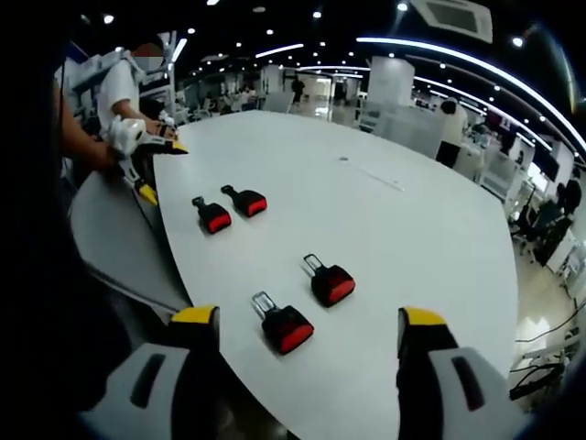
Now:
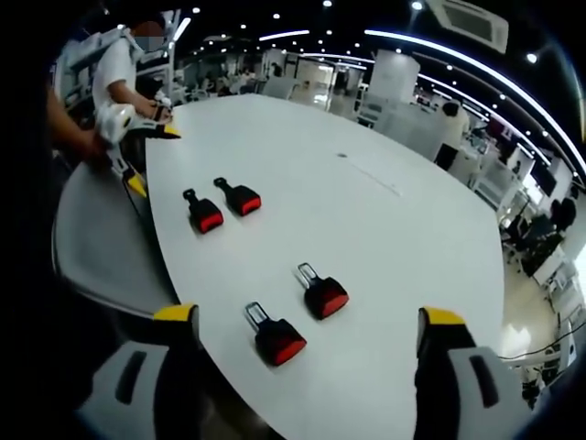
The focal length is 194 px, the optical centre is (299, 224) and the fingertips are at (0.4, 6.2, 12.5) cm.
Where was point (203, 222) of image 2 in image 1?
[212, 223]
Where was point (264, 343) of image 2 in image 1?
[271, 331]
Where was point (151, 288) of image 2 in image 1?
[162, 283]
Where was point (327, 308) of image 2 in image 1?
[334, 294]
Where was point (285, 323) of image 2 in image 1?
[292, 309]
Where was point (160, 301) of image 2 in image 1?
[171, 294]
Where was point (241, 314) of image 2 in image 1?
[248, 304]
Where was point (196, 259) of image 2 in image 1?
[205, 258]
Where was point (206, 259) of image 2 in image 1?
[215, 257]
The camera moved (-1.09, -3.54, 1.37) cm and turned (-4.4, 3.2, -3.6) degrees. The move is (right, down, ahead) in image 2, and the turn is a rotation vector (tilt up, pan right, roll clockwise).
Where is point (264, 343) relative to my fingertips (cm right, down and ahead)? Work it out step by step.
Same point in image 1: (271, 331)
Lens distortion: too large to triangulate
Depth by eye: about 19.4 cm
Right of the camera: about -4.1 cm
Down from the camera: about 14.0 cm
From the fingertips = (right, down, depth) - fingertips = (-4.1, 14.0, 19.4) - (0.4, 6.2, 12.5) = (-4.5, 7.8, 6.9) cm
Between the fingers? no
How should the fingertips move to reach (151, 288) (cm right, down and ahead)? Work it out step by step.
Same point in image 1: (162, 283)
Lens distortion: too large to triangulate
Depth by eye: about 21.1 cm
Right of the camera: about -21.7 cm
Down from the camera: about 9.4 cm
From the fingertips = (right, down, depth) - fingertips = (-21.7, 9.4, 21.1) - (0.4, 6.2, 12.5) = (-22.1, 3.2, 8.6) cm
Between the fingers? no
